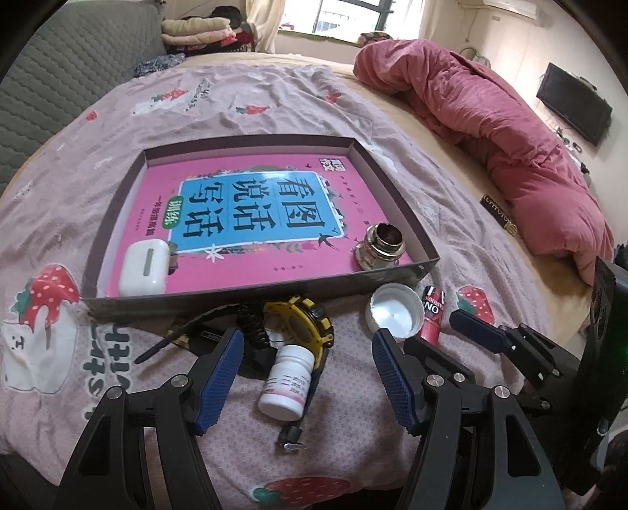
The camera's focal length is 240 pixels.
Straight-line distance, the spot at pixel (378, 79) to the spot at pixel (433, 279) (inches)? It comes to 37.0 in.
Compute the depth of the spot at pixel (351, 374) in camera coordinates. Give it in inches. Looks like 6.5 in.
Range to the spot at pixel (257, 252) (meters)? Estimated at 0.206 m.
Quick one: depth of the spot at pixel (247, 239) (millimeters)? The spot at pixel (247, 239) sits about 212 mm away.
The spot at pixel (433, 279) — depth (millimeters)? It's 230 mm away.
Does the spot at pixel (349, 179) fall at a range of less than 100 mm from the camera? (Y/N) N
